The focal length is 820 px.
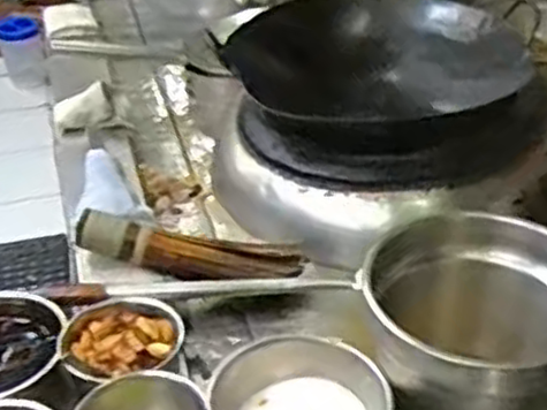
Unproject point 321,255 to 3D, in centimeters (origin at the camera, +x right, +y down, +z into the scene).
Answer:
(7.0, 7.3, 119.1)

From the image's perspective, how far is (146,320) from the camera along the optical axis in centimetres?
87.6

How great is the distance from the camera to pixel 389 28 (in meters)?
1.35

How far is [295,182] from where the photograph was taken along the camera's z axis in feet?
3.68

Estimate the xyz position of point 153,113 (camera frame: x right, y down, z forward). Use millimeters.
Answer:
(-206, -158, 1459)

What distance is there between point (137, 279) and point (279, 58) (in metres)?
0.53

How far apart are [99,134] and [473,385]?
0.81 metres

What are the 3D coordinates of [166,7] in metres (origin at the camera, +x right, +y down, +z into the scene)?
(-0.229, -0.426, 1.835)

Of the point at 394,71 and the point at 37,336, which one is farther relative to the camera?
the point at 394,71

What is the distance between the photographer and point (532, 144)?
3.787ft

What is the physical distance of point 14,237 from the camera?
2.69 metres

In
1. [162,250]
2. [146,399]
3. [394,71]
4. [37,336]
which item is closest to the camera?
[146,399]

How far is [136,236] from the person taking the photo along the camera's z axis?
1023 mm

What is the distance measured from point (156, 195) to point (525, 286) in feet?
2.11

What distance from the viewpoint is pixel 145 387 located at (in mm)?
811

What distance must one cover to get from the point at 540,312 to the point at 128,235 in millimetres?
496

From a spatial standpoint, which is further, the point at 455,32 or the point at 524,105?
the point at 455,32

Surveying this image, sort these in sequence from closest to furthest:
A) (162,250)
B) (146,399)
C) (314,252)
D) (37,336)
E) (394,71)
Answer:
(146,399), (37,336), (162,250), (314,252), (394,71)

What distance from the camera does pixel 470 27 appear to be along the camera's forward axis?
4.371 feet

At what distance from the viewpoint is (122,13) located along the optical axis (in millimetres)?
1829

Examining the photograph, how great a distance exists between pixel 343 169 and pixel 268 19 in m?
0.32

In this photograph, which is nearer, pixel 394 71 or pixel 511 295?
pixel 511 295

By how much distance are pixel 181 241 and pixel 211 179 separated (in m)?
0.20
